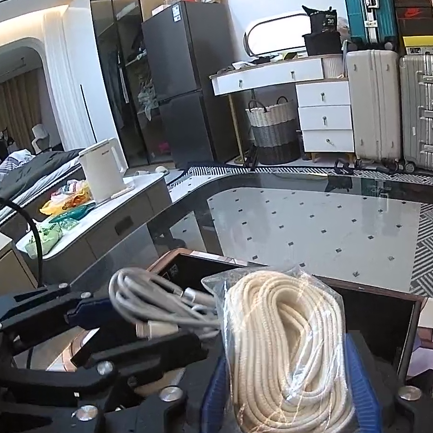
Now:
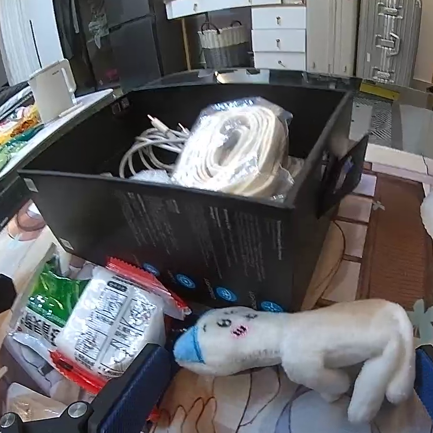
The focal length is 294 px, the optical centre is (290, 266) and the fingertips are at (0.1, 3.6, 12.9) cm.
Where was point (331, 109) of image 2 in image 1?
[406, 322]
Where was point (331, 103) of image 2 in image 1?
[404, 310]
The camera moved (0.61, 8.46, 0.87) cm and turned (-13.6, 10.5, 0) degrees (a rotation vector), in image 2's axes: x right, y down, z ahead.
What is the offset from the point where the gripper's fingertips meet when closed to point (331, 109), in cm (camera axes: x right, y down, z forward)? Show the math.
Match in image 1: (406, 322)
Lens distortion: too large to triangulate
Depth ≈ 15.6 cm
Right of the camera ≈ 2.5 cm
Down from the camera ≈ -9.4 cm
From the fingertips = (right, down, depth) - fingertips = (2.5, -9.4, 15.6) - (0.1, 3.6, 12.9) = (2.4, -13.0, 2.7) cm
Between the fingers? no
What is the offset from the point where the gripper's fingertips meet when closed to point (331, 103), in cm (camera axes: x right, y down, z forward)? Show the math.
Match in image 1: (404, 310)
Lens distortion: too large to triangulate
Depth ≈ 15.3 cm
Right of the camera ≈ 2.5 cm
Down from the camera ≈ -9.6 cm
From the fingertips = (right, down, depth) - fingertips = (2.5, -9.6, 15.3) - (0.1, 3.6, 12.9) = (2.4, -13.2, 2.4) cm
Between the fingers? no
